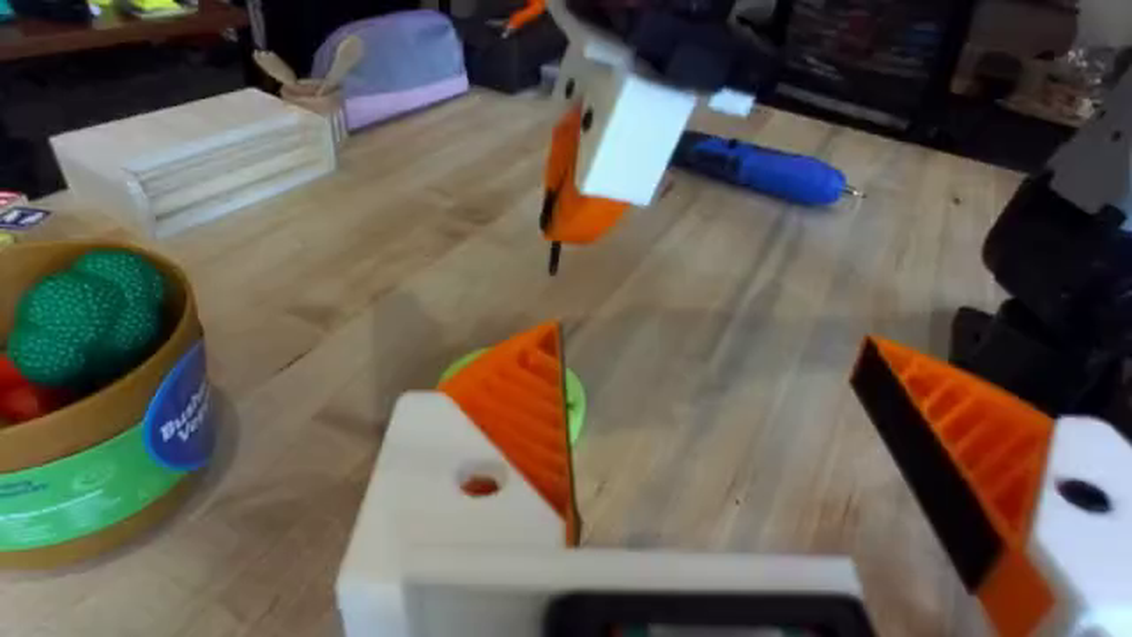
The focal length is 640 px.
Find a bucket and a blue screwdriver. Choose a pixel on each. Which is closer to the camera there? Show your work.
Bucket: at (103, 460), depth ≈ 25.9 cm
Blue screwdriver: at (796, 177), depth ≈ 64.1 cm
Comparison: 25.9 < 64.1
Closer to the camera: bucket
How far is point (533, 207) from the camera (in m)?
0.603
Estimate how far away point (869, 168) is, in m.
0.755
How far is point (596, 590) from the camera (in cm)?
8.1
